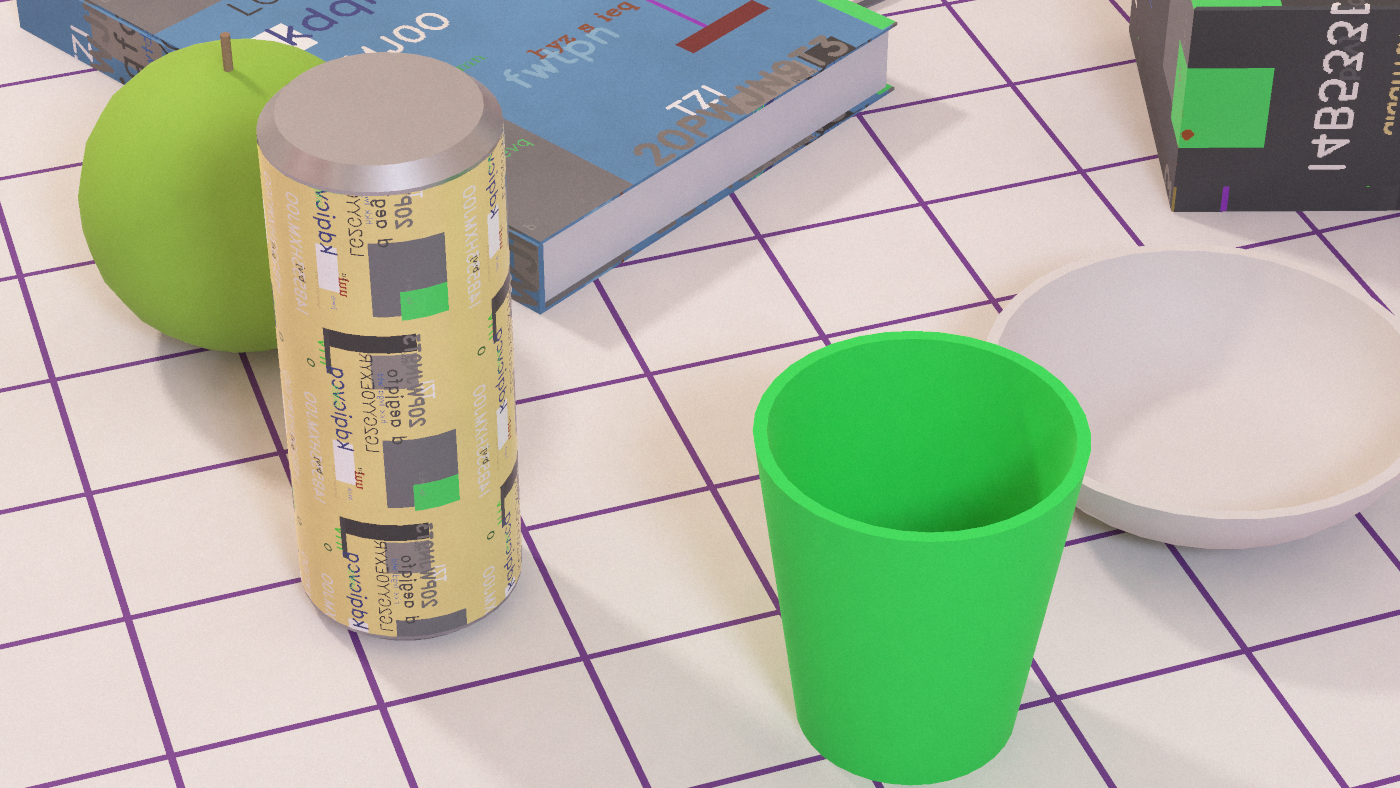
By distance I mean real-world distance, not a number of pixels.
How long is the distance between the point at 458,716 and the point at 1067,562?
0.154m

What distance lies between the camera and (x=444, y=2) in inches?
36.34

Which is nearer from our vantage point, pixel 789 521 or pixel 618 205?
pixel 789 521

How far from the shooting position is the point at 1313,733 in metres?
0.715

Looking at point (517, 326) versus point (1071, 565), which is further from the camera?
point (517, 326)

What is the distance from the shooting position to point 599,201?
0.842 m

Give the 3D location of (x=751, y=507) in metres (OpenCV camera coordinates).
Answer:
(0.013, 0.028, 0.777)

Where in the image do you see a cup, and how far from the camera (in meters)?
(911,605), 0.658 meters

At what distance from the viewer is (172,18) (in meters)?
0.915

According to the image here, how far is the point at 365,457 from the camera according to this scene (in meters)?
0.700

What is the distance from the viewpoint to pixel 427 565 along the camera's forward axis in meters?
0.720

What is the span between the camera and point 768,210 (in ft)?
2.886

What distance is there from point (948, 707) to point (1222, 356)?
17.2 cm

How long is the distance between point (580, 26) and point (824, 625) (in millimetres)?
292

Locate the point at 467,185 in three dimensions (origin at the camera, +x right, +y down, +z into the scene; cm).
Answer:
(-4.9, -4.4, 66.5)

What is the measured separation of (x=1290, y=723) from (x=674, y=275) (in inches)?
8.86

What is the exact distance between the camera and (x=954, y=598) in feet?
2.154

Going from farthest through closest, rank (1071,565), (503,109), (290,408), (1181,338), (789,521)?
1. (503,109)
2. (1181,338)
3. (1071,565)
4. (290,408)
5. (789,521)
